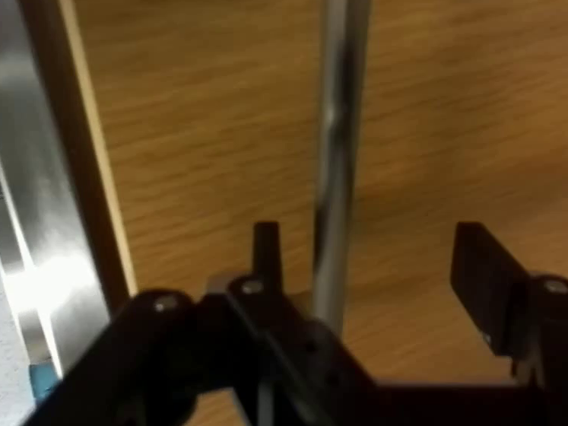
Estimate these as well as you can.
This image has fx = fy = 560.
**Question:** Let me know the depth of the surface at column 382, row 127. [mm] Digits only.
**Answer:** 161

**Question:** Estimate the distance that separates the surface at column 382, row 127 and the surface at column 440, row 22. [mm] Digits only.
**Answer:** 32

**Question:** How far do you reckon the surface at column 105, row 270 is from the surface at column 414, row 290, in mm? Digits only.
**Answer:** 207

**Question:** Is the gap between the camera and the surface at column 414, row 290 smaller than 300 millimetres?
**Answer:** Yes

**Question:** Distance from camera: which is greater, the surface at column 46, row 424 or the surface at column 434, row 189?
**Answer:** surface at column 434, row 189

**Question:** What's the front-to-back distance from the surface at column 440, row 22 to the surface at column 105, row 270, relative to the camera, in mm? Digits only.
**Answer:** 188

